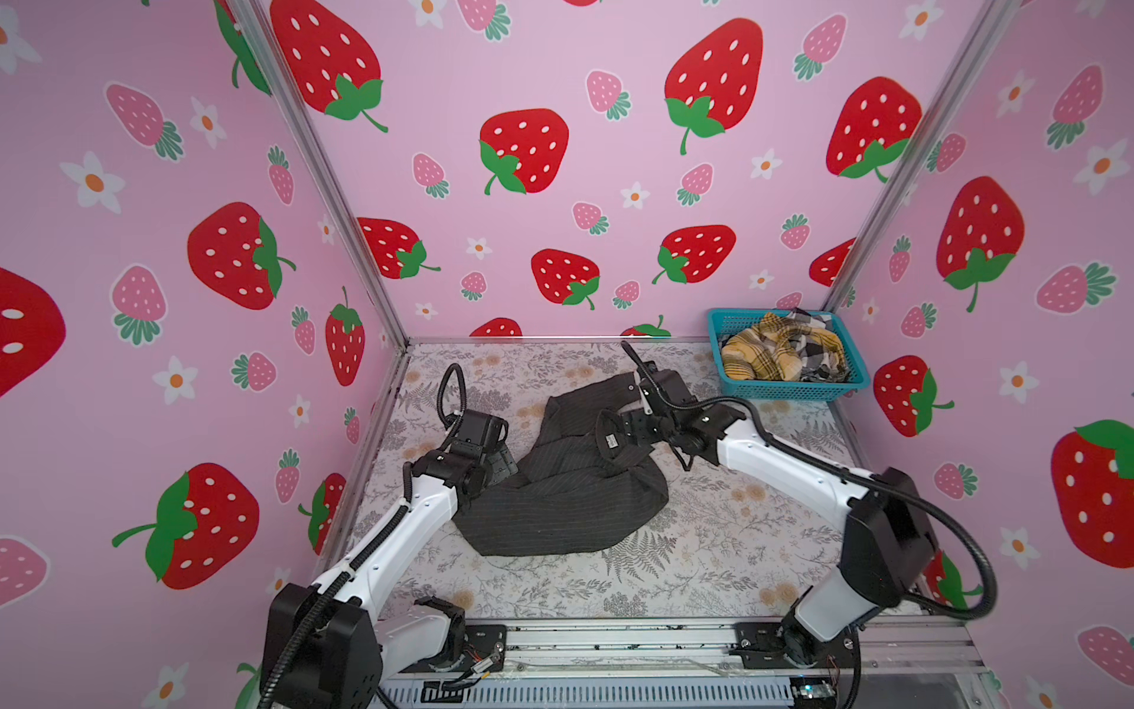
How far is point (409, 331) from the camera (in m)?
1.248
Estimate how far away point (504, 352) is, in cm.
120.8
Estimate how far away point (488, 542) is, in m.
0.838
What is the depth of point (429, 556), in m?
0.858
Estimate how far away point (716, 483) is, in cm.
96.0
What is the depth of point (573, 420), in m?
1.060
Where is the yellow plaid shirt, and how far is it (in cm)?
(742, 353), 105.2 cm
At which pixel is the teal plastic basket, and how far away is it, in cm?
(722, 321), 117.6 cm
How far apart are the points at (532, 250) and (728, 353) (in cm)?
54.4
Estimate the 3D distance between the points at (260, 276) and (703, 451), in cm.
79.1
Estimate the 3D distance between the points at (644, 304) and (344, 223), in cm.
74.5
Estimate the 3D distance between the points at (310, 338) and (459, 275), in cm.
38.3
